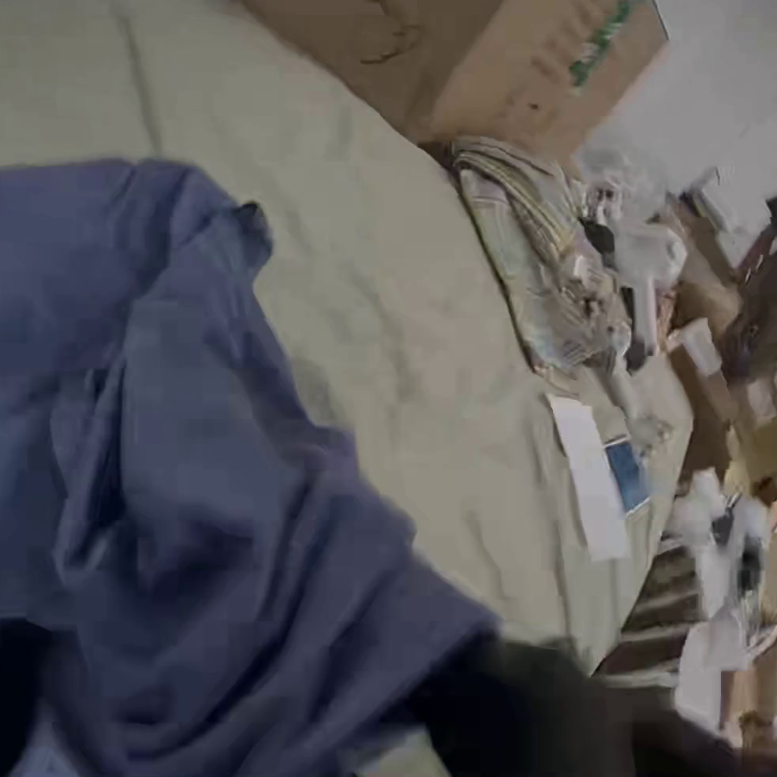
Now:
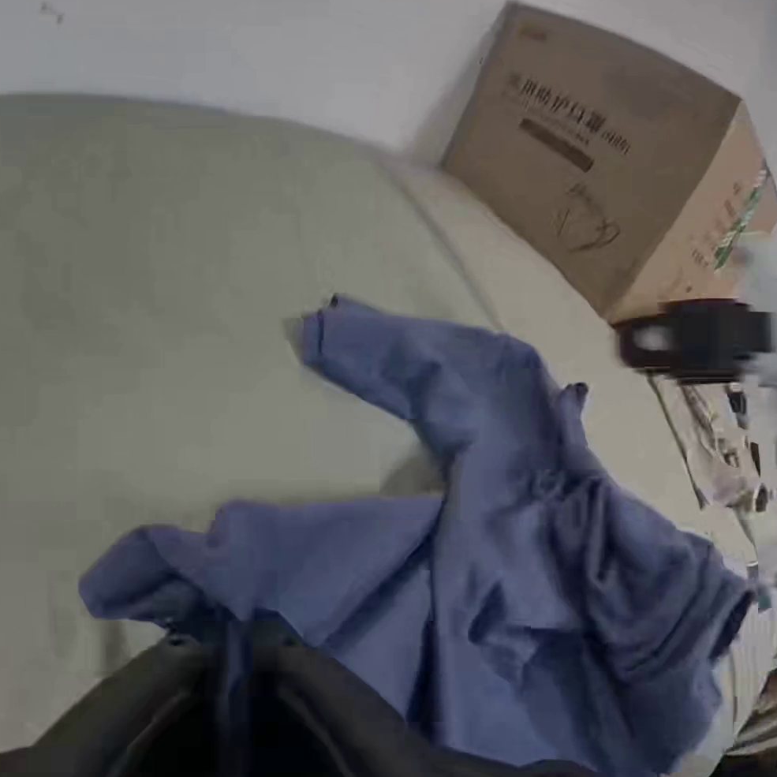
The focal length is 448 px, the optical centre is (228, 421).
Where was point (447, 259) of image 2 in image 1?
[128, 85]
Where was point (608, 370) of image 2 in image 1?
[383, 192]
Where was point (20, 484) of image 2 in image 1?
out of view
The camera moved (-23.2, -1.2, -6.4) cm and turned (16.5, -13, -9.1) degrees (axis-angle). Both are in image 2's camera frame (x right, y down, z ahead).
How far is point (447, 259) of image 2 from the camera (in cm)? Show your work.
Match in image 1: (128, 85)
Lens distortion: too large to triangulate
Depth by eye ≈ 48.7 cm
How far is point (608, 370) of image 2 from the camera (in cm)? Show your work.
Match in image 1: (383, 192)
Lens distortion: too large to triangulate
Depth by eye ≈ 45.0 cm
